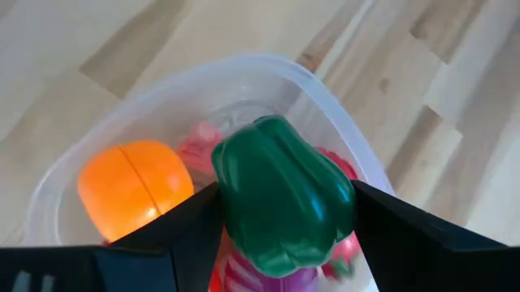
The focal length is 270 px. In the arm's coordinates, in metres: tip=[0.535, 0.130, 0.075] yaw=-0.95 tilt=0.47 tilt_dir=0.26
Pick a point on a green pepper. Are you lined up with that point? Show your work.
Green pepper: pixel (288, 190)
Where the gripper would land: (291, 191)
Gap right in the picture ≈ -0.008 m
Gap up in the picture ≈ 0.004 m
Picture right, in the arm's axes = (cos(yaw), sin(yaw)) = (cos(-0.95), sin(-0.95)) = (0.582, -0.813)
Picture up, in the arm's axes = (-sin(yaw), cos(yaw)) = (0.813, 0.582)
Move = gap right · picture right + gap up · picture up = -0.008 · (0.582, -0.813) + 0.004 · (0.813, 0.582) = (-0.001, 0.009) m
Target = tip + move = (0.535, 0.130) + (-0.001, 0.009) = (0.534, 0.139) m
Length of the move = √((-0.001)² + 0.009²) = 0.009 m
Lined up (within 0.02 m)? 0.009 < 0.02, so yes
